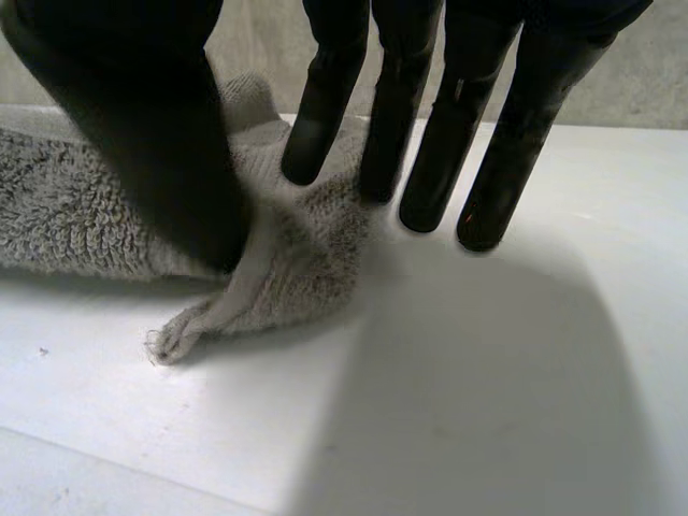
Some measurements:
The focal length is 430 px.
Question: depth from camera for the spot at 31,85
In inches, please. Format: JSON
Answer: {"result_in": 28.5}

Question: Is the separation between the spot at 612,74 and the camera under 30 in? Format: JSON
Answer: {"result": true}

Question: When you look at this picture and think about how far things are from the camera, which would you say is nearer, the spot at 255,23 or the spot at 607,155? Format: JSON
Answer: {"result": "spot at 607,155"}

